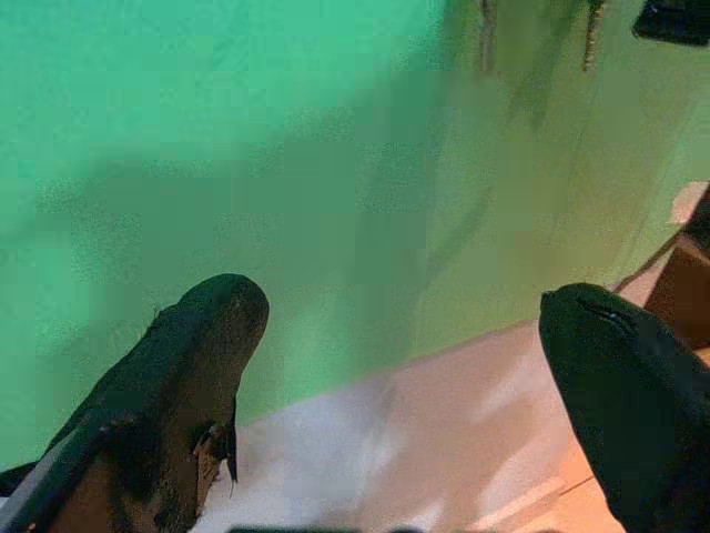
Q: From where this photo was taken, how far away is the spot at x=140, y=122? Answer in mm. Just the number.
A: 176
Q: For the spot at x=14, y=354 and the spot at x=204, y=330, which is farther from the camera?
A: spot at x=14, y=354
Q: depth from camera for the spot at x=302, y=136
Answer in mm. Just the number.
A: 210
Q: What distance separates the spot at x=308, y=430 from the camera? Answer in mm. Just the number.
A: 339
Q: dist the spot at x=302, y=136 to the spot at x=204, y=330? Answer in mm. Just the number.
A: 153
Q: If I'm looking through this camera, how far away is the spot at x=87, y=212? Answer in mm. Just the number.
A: 185
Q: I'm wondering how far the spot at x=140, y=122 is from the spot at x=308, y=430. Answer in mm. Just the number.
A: 247
